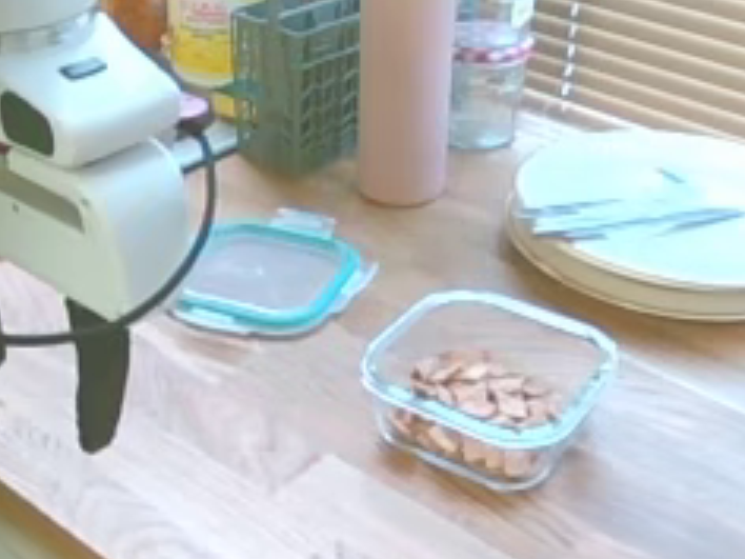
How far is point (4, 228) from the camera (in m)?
0.58
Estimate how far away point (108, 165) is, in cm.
51.3
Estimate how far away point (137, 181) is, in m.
0.52
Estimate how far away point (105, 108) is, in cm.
50.4
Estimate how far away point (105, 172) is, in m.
0.51
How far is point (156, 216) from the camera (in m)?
0.53
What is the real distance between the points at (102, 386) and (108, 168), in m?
0.14
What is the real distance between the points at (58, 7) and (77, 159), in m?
0.07
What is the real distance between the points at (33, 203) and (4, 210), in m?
0.03
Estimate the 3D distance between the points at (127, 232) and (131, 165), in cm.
2.8
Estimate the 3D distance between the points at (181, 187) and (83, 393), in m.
0.13
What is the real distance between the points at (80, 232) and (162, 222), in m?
0.04
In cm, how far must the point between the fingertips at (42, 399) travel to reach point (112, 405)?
5.4
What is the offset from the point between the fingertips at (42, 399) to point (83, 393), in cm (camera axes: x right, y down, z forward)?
3.1, -0.9, -5.1
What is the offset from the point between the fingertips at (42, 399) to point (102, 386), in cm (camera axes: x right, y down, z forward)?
4.0, -1.2, -4.9
